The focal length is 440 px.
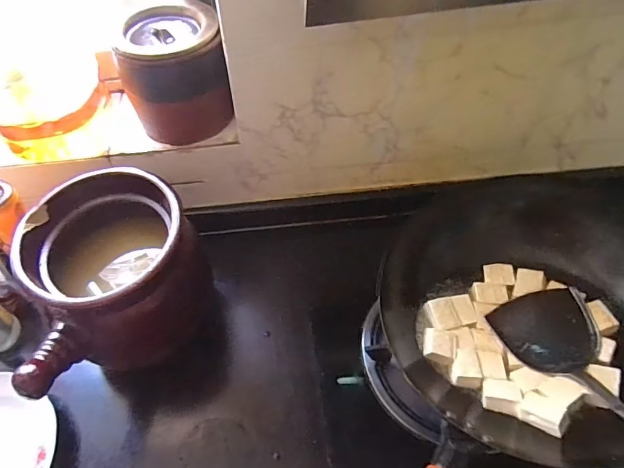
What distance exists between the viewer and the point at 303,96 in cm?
56.7

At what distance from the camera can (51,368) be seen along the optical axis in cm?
43.3

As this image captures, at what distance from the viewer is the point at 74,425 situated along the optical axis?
544 millimetres

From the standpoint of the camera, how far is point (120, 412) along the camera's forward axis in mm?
551

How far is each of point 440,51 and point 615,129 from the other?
1.166ft

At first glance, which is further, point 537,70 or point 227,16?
point 537,70

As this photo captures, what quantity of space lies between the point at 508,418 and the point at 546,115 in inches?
16.53

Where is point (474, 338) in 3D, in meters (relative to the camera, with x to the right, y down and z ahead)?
(0.193, 0.125, 0.564)

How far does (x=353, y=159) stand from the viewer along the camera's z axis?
670 millimetres

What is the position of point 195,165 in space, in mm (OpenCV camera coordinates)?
(-174, -101, 635)

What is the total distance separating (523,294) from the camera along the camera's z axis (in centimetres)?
59.2

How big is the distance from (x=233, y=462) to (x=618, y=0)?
2.315 feet

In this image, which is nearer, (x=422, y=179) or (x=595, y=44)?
(x=595, y=44)

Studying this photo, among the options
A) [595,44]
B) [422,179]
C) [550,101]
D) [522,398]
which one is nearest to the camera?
[522,398]

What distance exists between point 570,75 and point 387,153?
247 mm

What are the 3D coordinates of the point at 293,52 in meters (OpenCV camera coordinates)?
(-0.023, -0.213, 0.514)

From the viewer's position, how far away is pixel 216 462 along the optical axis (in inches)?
21.04

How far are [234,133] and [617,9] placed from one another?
47.8 cm

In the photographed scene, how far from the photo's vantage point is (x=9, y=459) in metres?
0.52

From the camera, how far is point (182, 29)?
0.54m

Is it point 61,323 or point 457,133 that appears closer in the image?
point 61,323

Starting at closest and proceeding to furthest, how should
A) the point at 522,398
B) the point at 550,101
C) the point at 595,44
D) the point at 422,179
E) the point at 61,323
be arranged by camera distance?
the point at 61,323 < the point at 522,398 < the point at 595,44 < the point at 550,101 < the point at 422,179

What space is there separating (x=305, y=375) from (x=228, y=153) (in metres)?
0.33
